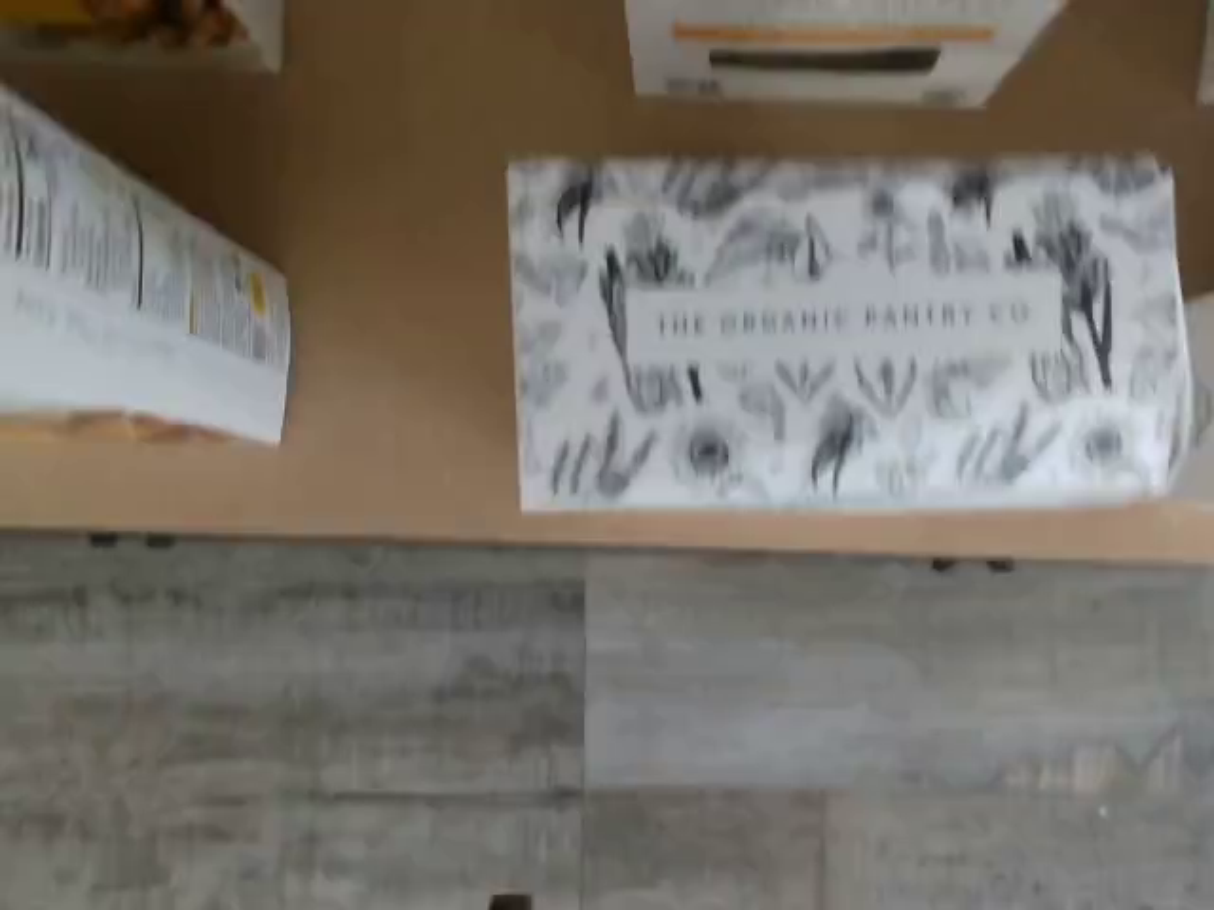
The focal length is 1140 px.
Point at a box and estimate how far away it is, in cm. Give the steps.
Pixel: (930, 52)
Opposite edges: (632, 53), (1025, 53)
Size in pixels = 1025 - 632 = 393 px
Actual size ≈ 11.8 cm
Distance from the camera = focal length * actual size / size in pixels = 1140 * 11.8 / 393 = 34.2 cm
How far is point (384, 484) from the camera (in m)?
0.40
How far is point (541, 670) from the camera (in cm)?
46.5
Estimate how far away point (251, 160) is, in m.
0.40
